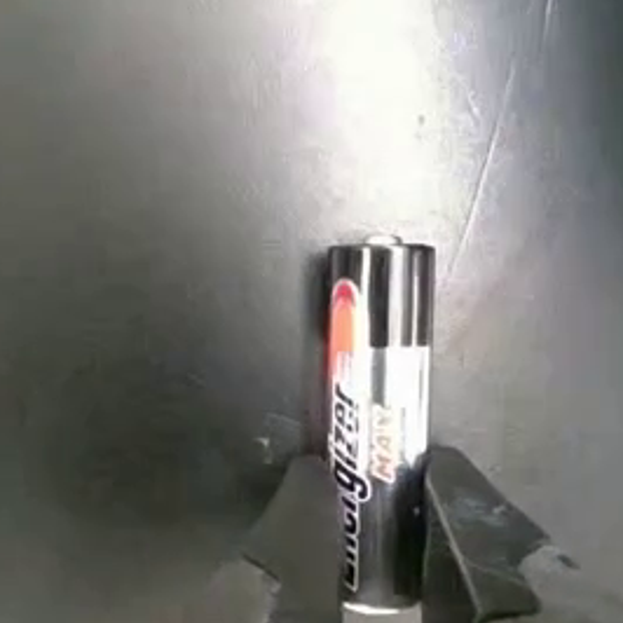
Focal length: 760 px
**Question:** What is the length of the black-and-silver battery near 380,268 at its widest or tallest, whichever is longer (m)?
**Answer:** 0.05 metres.

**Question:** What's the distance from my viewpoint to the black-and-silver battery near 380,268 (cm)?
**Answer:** Depth: 10 centimetres.

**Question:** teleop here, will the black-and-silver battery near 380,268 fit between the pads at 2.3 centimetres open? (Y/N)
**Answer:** Y.

